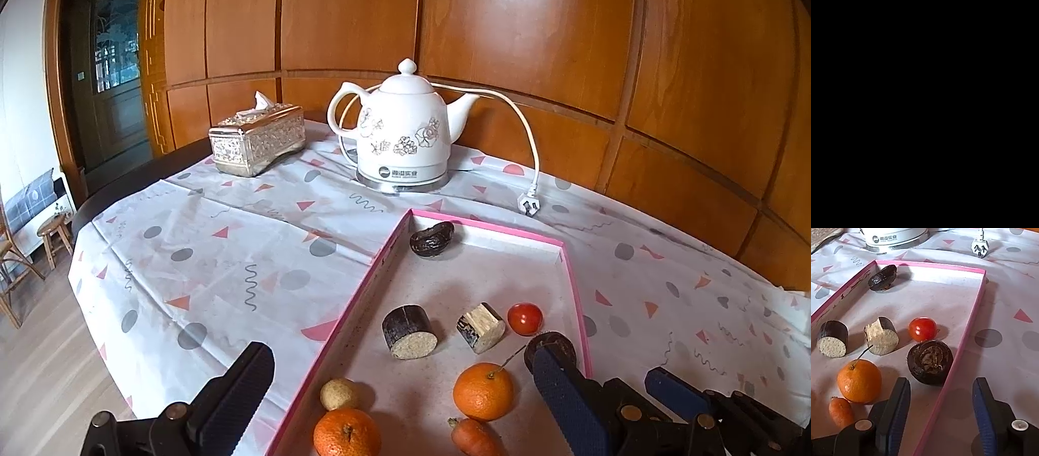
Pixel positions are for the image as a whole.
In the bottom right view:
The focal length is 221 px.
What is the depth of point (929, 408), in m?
0.181
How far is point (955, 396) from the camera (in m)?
0.191
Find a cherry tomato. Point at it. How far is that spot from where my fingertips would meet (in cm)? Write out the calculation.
Where the fingertips would meet: pixel (942, 385), depth: about 12.9 cm
Cherry tomato: pixel (922, 329), depth: about 22.8 cm
Forward = object depth - fingertip depth = 22.8 - 12.9 = 9.9 cm
Right of the fingertips: about -2.0 cm
Down from the fingertips: about -3.2 cm
Total distance = sqrt(forward^2 + right^2 + down^2) = sqrt(9.9^2 + (-2.0)^2 + (-3.2)^2) = 10.6 cm
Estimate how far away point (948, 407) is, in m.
0.183
